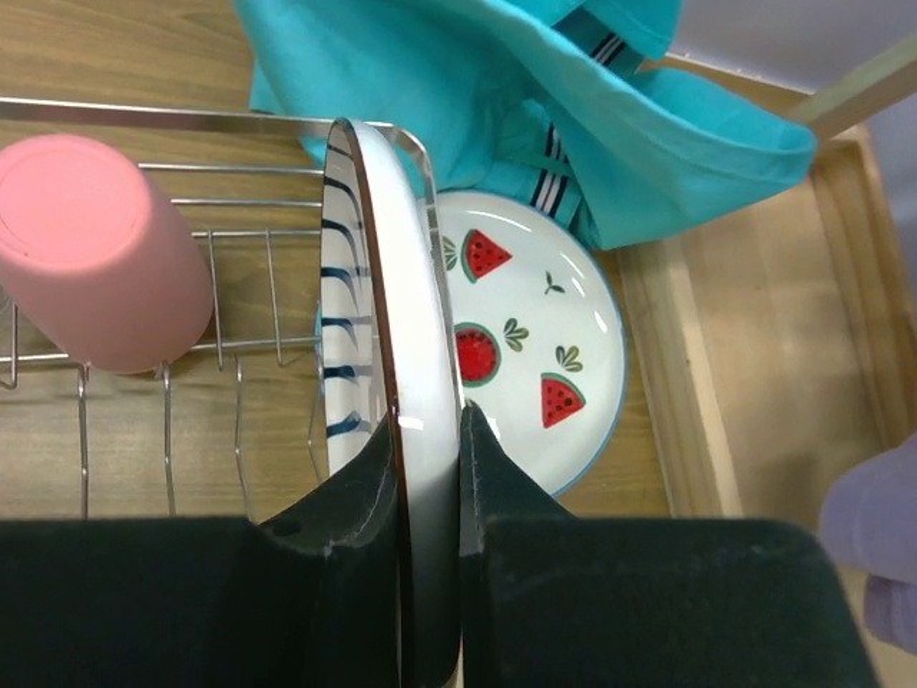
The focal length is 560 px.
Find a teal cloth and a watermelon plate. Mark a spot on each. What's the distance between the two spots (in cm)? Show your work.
Teal cloth: at (573, 101), depth ~ 26.3 cm
Watermelon plate: at (532, 359), depth ~ 37.5 cm
Offset in the image plane ~ 12.4 cm
Depth offset = 37.5 - 26.3 = 11.2 cm
Straight-line distance = sqrt(offset in the image plane**2 + depth offset**2) = sqrt(12.4**2 + 11.2**2) = 16.7 cm
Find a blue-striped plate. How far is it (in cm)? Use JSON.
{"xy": [387, 285], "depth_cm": 10.7}
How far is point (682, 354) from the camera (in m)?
0.368
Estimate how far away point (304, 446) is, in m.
0.325
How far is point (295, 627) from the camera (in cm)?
5.2
